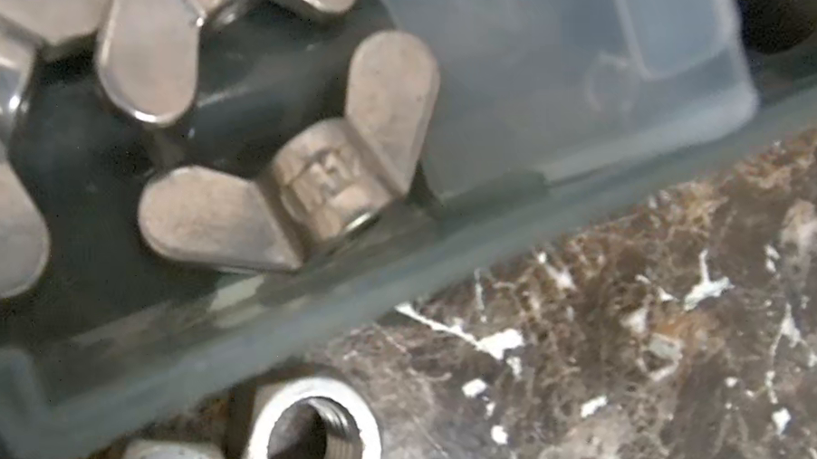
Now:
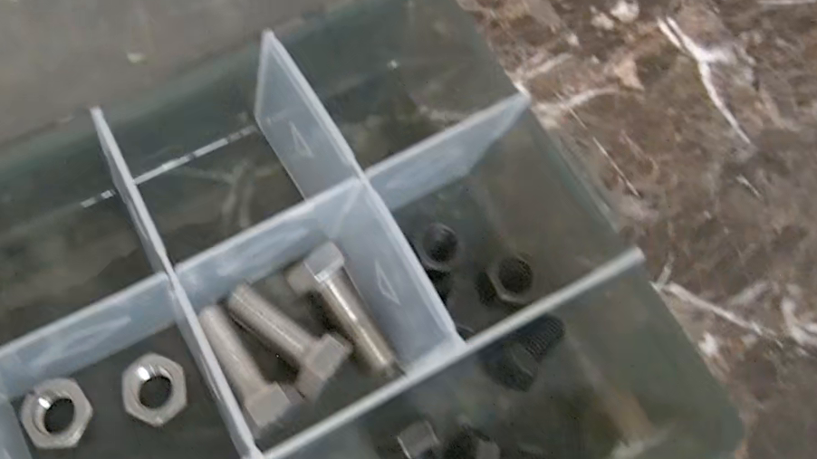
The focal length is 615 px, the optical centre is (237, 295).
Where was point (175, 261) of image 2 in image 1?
out of view
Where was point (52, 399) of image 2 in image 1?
out of view
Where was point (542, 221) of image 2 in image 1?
out of view
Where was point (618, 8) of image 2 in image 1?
out of view
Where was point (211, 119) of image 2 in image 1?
out of view
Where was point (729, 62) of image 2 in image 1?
out of view
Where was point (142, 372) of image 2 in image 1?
out of view
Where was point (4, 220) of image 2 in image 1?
out of view
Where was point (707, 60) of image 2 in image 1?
out of view
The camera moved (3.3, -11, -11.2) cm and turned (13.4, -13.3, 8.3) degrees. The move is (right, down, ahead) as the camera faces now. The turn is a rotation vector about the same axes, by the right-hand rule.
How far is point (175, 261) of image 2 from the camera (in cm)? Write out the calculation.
Same point in image 1: out of view, so can't triangulate
Estimated depth ≈ 25.9 cm
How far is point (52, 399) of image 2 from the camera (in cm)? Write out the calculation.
Same point in image 1: out of view, so can't triangulate
Estimated depth ≈ 23.6 cm
